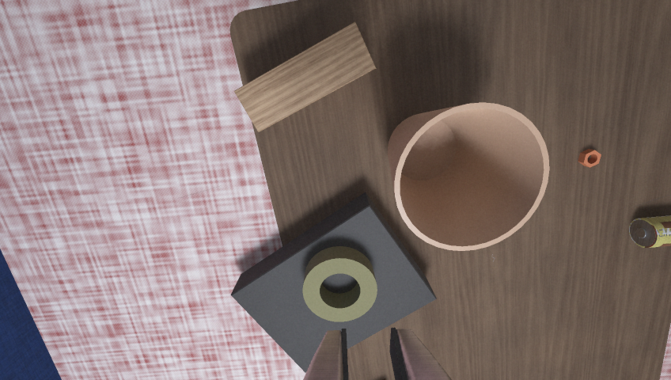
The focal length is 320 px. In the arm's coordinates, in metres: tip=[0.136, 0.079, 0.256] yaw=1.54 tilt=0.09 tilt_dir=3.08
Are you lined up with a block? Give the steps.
Block: pixel (306, 77)
Going straight down, the gripper lands at: (346, 183)
Gap right in the picture ≈ -0.028 m
Gap up in the picture ≈ 0.086 m
Picture right, in the arm's axes = (cos(yaw), sin(yaw)) = (cos(1.54), sin(1.54)) = (0.031, 1.000)
Picture up, in the arm's axes = (-sin(yaw), cos(yaw)) = (-1.000, 0.031)
Move = gap right × picture right + gap up × picture up = -0.028 × (0.031, 1.000) + 0.086 × (-1.000, 0.031) = (-0.087, -0.025) m
New position = tip + move = (0.136, 0.079) + (-0.087, -0.025) = (0.049, 0.054) m
Length of the move = √((-0.087)² + (-0.025)²) = 0.091 m
Lined up (within 0.02 m)? 0.091 ≥ 0.02, so no
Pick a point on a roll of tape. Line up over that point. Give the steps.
Roll of tape: pixel (344, 301)
Going straight down, the gripper lands at: (346, 183)
Gap right in the picture ≈ -0.003 m
Gap up in the picture ≈ -0.087 m
Picture right, in the arm's axes = (cos(yaw), sin(yaw)) = (cos(1.54), sin(1.54)) = (0.031, 1.000)
Picture up, in the arm's axes = (-sin(yaw), cos(yaw)) = (-1.000, 0.031)
Move = gap right × picture right + gap up × picture up = -0.003 × (0.031, 1.000) + (-0.087) × (-1.000, 0.031) = (0.087, -0.006) m
New position = tip + move = (0.136, 0.079) + (0.087, -0.006) = (0.223, 0.073) m
Length of the move = √(0.087² + (-0.006)²) = 0.087 m
Lined up already (within 0.02 m)? 0.087 ≥ 0.02, so no
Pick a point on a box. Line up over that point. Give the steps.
Box: pixel (288, 264)
Going straight down, the gripper lands at: (346, 183)
Gap right in the picture ≈ -0.049 m
Gap up in the picture ≈ -0.059 m
Picture right, in the arm's axes = (cos(yaw), sin(yaw)) = (cos(1.54), sin(1.54)) = (0.031, 1.000)
Picture up, in the arm's axes = (-sin(yaw), cos(yaw)) = (-1.000, 0.031)
Move = gap right × picture right + gap up × picture up = -0.049 × (0.031, 1.000) + (-0.059) × (-1.000, 0.031) = (0.057, -0.051) m
New position = tip + move = (0.136, 0.079) + (0.057, -0.051) = (0.193, 0.028) m
Length of the move = √(0.057² + (-0.051)²) = 0.076 m
Lined up already (within 0.02 m)? 0.076 ≥ 0.02, so no
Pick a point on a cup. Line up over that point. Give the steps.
Cup: pixel (468, 174)
Going straight down, the gripper lands at: (346, 183)
Gap right in the picture ≈ 0.091 m
Gap up in the picture ≈ 0.016 m
Picture right, in the arm's axes = (cos(yaw), sin(yaw)) = (cos(1.54), sin(1.54)) = (0.031, 1.000)
Picture up, in the arm's axes = (-sin(yaw), cos(yaw)) = (-1.000, 0.031)
Move = gap right × picture right + gap up × picture up = 0.091 × (0.031, 1.000) + 0.016 × (-1.000, 0.031) = (-0.013, 0.091) m
New position = tip + move = (0.136, 0.079) + (-0.013, 0.091) = (0.123, 0.170) m
Length of the move = √((-0.013)² + 0.091²) = 0.092 m
Lined up already (within 0.02 m)? 0.092 ≥ 0.02, so no
